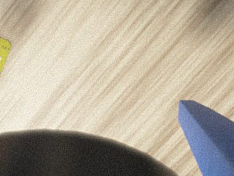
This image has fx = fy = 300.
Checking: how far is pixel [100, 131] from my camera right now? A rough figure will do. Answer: The distance from the camera to pixel [100, 131] is 0.20 m.
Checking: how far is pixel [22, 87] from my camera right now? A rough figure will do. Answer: The distance from the camera to pixel [22, 87] is 0.18 m.
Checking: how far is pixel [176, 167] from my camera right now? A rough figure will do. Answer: The distance from the camera to pixel [176, 167] is 0.21 m.
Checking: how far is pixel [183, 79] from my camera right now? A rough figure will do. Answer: The distance from the camera to pixel [183, 79] is 0.19 m.
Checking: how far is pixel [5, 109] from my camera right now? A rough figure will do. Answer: The distance from the camera to pixel [5, 109] is 0.19 m.
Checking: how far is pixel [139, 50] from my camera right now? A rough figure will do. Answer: The distance from the camera to pixel [139, 50] is 0.18 m.
